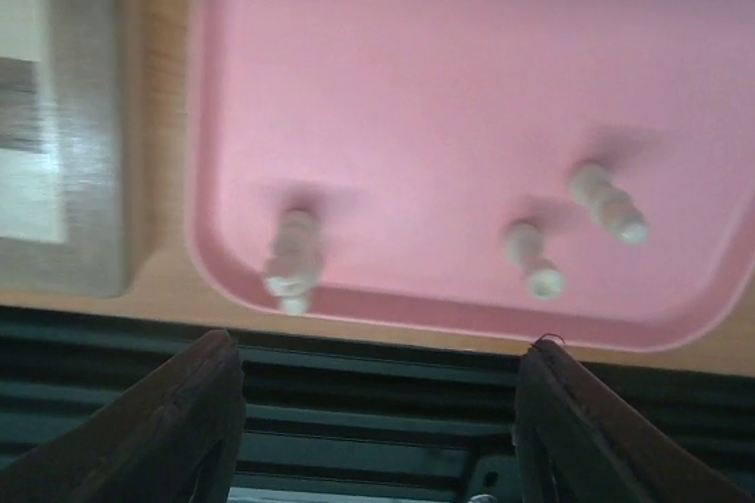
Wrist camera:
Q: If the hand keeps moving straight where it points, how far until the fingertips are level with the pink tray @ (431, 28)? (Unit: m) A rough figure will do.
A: Close to 0.11 m.
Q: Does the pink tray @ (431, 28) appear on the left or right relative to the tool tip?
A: Hmm, right.
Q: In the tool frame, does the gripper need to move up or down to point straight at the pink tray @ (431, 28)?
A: Move up.
